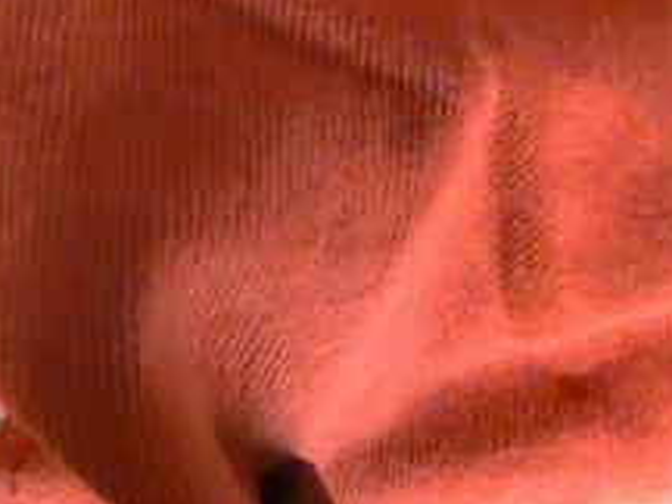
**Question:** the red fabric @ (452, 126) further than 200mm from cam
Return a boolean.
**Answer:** False

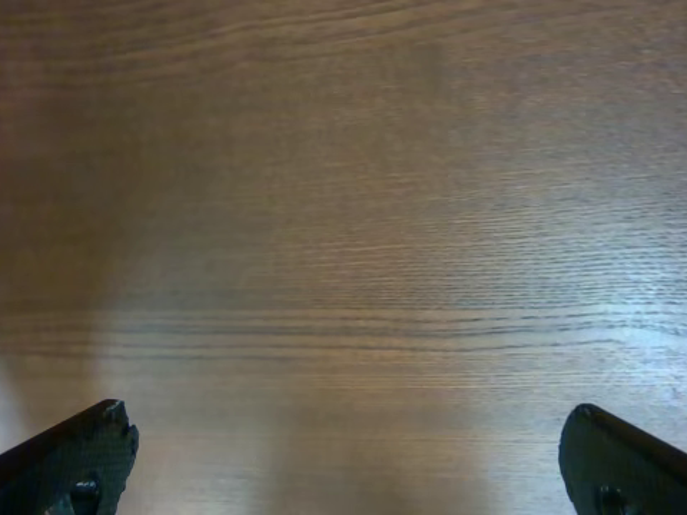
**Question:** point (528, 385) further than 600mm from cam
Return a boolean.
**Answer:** False

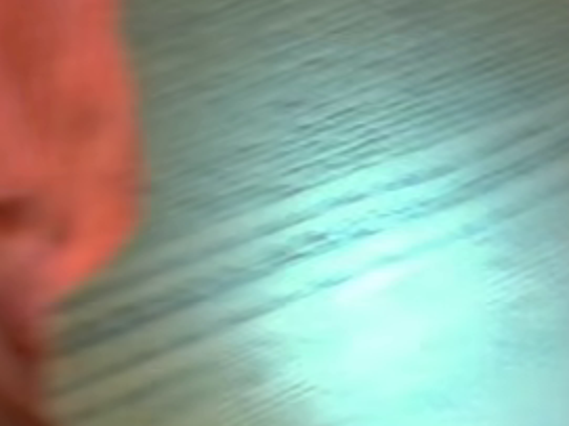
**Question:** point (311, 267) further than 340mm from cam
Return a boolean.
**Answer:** False

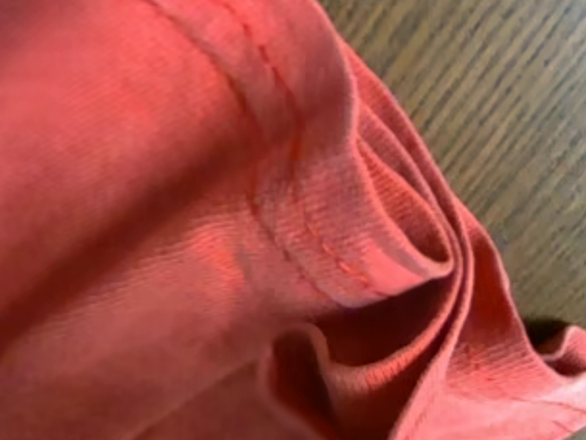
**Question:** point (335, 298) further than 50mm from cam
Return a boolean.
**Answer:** True

